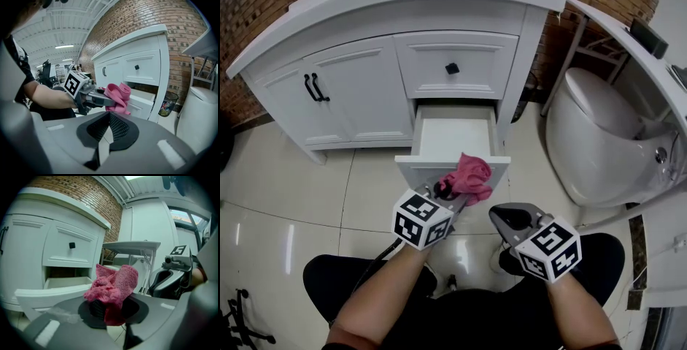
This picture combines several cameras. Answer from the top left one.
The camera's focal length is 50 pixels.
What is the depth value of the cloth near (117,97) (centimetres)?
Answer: The depth is 14.4 centimetres.
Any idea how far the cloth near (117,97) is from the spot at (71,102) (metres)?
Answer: Straight line: 0.160 metres.
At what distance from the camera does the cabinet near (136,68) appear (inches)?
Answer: It's 12.9 inches away.
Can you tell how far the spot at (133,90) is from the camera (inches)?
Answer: It's roughly 17.1 inches from the lens.
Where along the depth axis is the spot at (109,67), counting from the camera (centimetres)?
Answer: The camera is 58.1 centimetres from the spot at (109,67).
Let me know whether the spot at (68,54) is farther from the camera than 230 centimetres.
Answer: Yes
